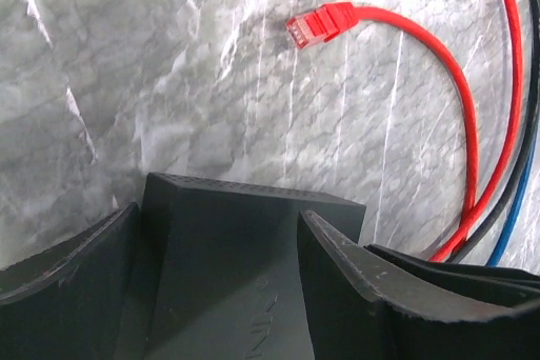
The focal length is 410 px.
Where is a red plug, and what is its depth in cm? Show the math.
Location: (317, 26)
Opposite edges: (316, 8), (330, 40)
Size in pixels = √((330 - 316)² + (40 - 8)²) = 35 px
Real size ≈ 1.5 cm
Distance = focal length · real size / size in pixels = 410 · 1.5 / 35 = 17.6 cm
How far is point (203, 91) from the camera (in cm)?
16.1
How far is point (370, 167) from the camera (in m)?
0.227
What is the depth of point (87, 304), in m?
0.102
